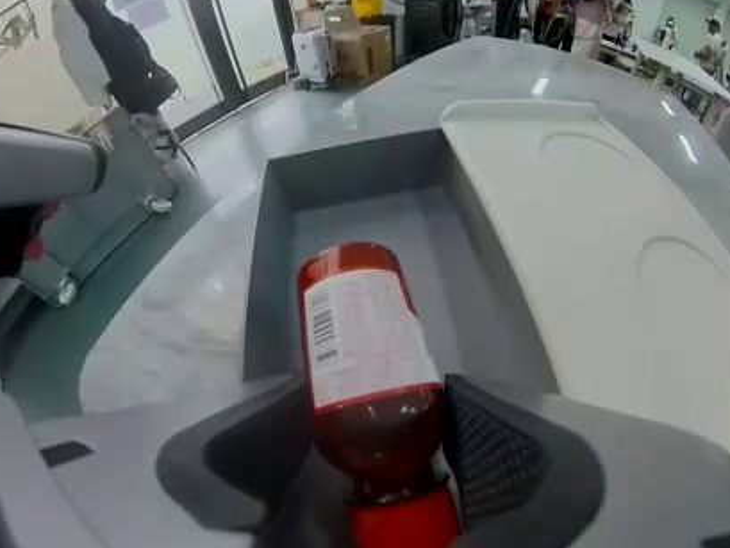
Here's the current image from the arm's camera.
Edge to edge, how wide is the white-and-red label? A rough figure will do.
I'd put it at 36 millimeters.
